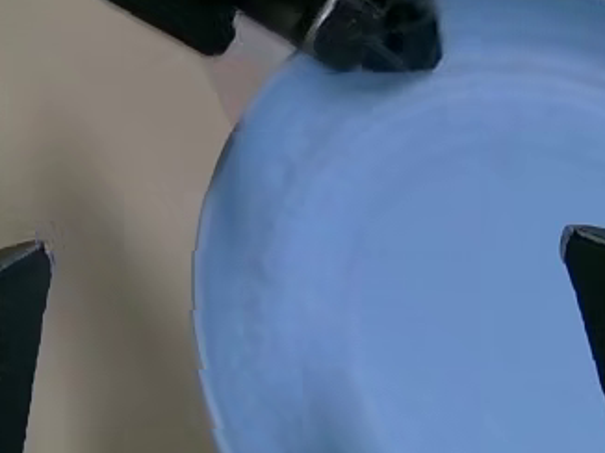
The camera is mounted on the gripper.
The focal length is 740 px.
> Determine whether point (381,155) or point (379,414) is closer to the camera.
Point (379,414).
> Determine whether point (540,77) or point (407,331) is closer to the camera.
Point (407,331).
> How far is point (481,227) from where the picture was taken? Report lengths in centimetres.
Roughly 20.3 centimeters.
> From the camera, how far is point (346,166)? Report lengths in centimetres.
Roughly 20.1 centimeters.
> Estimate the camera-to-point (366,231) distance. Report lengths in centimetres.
Roughly 19.6 centimeters.
